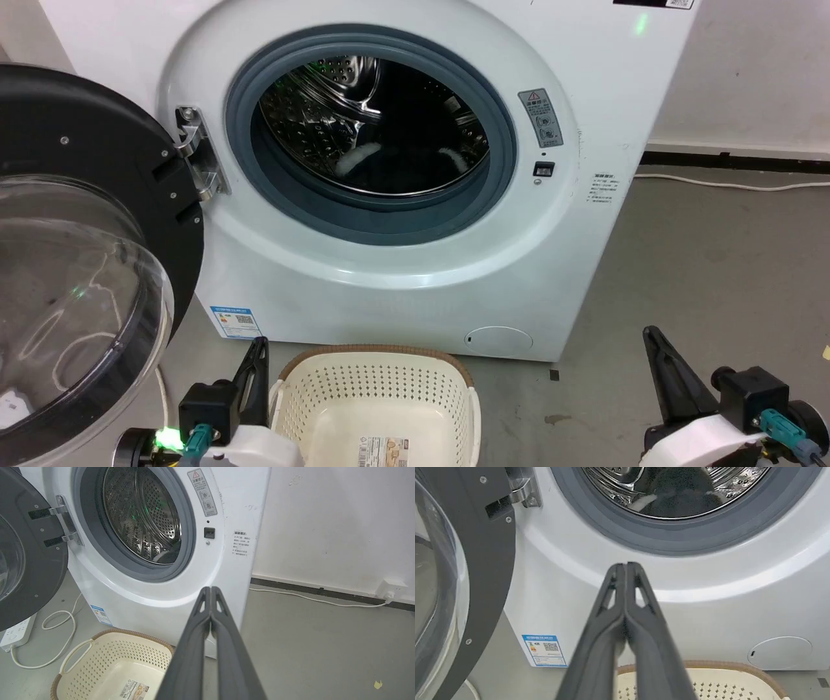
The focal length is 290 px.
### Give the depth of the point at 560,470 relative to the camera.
0.353 m.

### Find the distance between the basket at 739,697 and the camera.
0.506 m.

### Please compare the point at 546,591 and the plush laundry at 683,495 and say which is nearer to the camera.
The point at 546,591.

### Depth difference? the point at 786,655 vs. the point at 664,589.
0.076 m.

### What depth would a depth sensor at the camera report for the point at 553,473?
0.356 m.

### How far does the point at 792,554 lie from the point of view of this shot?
0.413 m.

